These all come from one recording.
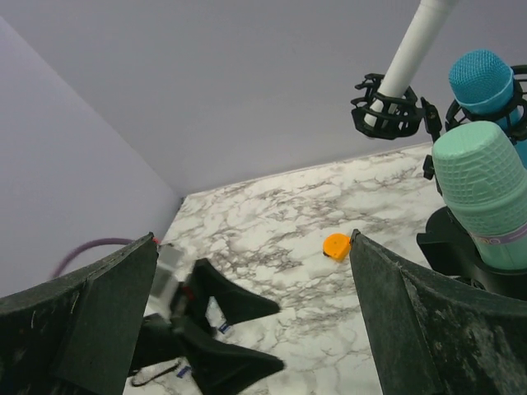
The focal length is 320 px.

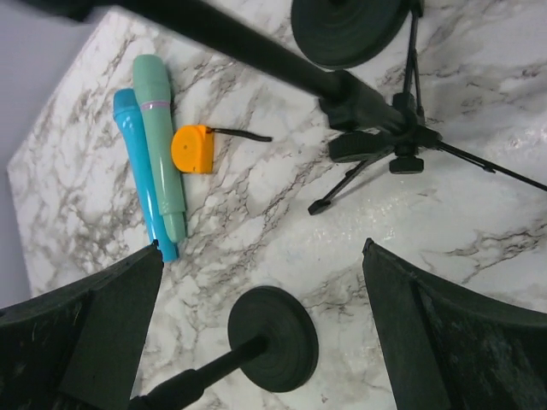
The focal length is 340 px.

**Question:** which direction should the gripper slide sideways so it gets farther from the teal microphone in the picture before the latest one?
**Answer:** Left.

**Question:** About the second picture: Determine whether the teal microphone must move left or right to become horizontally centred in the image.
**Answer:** Right.

